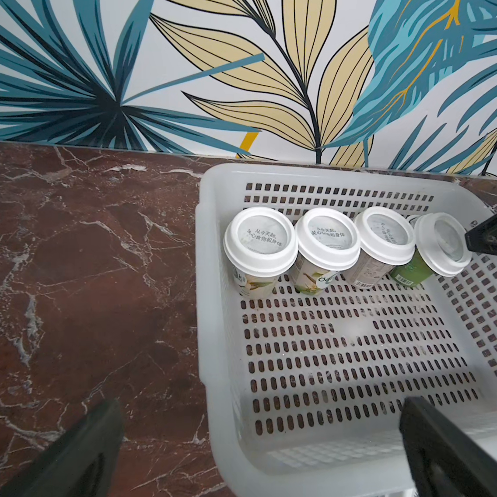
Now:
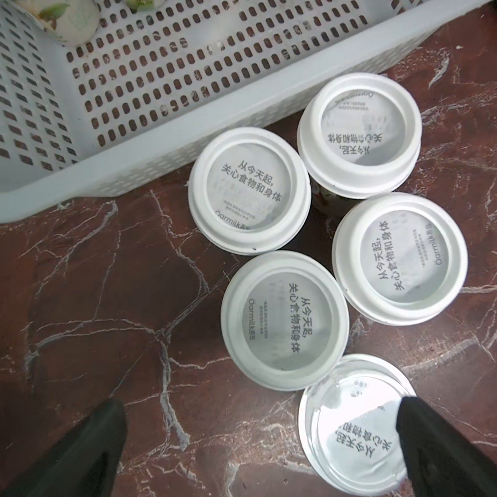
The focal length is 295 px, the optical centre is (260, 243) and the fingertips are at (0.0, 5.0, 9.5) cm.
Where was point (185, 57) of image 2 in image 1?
[331, 339]
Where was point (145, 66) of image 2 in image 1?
[300, 334]
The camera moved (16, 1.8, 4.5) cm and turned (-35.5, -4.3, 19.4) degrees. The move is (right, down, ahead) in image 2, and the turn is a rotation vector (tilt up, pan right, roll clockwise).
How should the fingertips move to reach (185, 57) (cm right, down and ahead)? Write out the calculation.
Same point in image 1: (331, 339)
Lens distortion: small
With the camera's turn undone = (331, 339) rotated by (35.5, 4.3, -19.4) degrees = (354, 118)
Shift in x = 354 - 185 = 169 px
Pixels from centre = 354 - 260 = 94 px
Depth = (focal length * move right - pixels from centre * move ahead) / shift = (295 * 16 - 94 * 4.5) / 169 = (4720 - 423) / 169 = 4297 / 169 = 25.4 cm
Right of the camera ≈ -6.5 cm
Down from the camera ≈ -15.1 cm
From the fingertips = (right, down, depth) - fingertips = (-6.5, -15.1, 25.4) - (0.0, 5.0, 9.5) = (-6.5, -20.1, 15.9) cm
Is that point where the fingertips would close? no
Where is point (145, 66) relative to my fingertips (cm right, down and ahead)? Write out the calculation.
Same point in image 1: (300, 334)
Lens distortion: small
With the camera's turn undone = (300, 334) rotated by (35.5, 4.3, -19.4) degrees = (321, 125)
Shift in x = 321 - 145 = 176 px
Pixels from centre = 321 - 260 = 61 px
Depth = (focal length * move right - pixels from centre * move ahead) / shift = (295 * 16 - 61 * 4.5) / 176 = (4720 - 274.5) / 176 = 4445.5 / 176 = 25.3 cm
Right of the camera ≈ -9.9 cm
Down from the camera ≈ -14.3 cm
From the fingertips = (right, down, depth) - fingertips = (-9.9, -14.3, 25.3) - (0.0, 5.0, 9.5) = (-9.9, -19.3, 15.8) cm
Is that point where the fingertips would close? no
